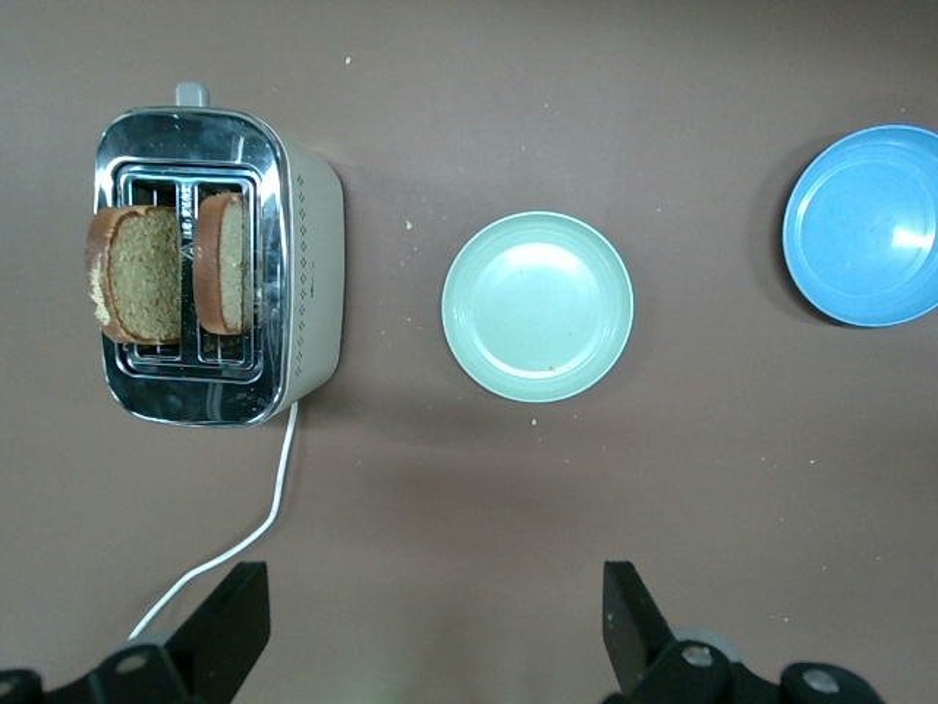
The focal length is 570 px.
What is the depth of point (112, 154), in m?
0.427
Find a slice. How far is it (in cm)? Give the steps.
Pixel: (132, 253)
Edges: (133, 206), (133, 342)
Size in the image = 342 - 206 = 136 px
Real size ~ 10.0 cm
Depth = focal length * real size / size in the image = 570 * 10.0 / 136 = 41.9 cm
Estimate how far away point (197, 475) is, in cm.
65.6
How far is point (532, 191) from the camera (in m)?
0.596
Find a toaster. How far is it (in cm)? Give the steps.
Pixel: (178, 154)
Edges: (219, 110), (219, 426)
Size in the image = 426 - 110 = 316 px
Real size ~ 24.3 cm
Depth = focal length * real size / size in the image = 570 * 24.3 / 316 = 43.8 cm
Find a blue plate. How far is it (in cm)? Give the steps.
Pixel: (858, 231)
Edges: (860, 132), (860, 324)
Size in the image = 324 - 132 = 192 px
Real size ~ 19.4 cm
Depth = focal length * real size / size in the image = 570 * 19.4 / 192 = 57.6 cm
